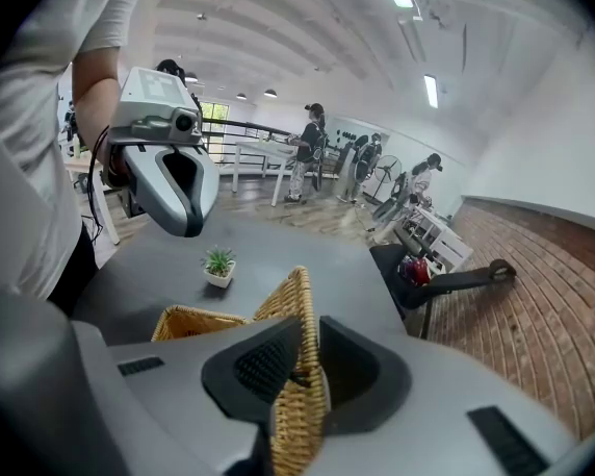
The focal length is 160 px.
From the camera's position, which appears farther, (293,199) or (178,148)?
(293,199)

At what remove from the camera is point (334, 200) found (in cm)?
339.8

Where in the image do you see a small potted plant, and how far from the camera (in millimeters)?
[218, 266], 295 millimeters

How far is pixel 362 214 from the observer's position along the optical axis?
3.206 m

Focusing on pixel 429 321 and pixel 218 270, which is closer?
pixel 218 270

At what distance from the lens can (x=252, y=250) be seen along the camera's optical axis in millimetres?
442

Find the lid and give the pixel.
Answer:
(301, 301)

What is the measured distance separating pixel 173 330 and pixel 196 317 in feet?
0.154

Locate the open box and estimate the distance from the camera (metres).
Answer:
(193,322), 0.193 metres

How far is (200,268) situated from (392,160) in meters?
4.785

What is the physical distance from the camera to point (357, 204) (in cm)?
366.5

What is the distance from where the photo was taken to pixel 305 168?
8.057 ft

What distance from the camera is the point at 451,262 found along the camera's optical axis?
1.129 m

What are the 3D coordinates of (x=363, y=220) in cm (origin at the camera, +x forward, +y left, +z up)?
(295.0, -130.5, 35.6)

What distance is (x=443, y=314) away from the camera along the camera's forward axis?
103.0cm

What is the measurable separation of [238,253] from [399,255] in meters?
0.991

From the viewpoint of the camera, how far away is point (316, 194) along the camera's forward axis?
3.417 metres

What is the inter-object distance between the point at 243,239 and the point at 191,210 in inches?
14.89

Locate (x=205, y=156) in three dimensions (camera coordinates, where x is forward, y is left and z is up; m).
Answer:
(0.156, 0.105, 0.092)

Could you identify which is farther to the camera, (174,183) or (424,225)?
(424,225)
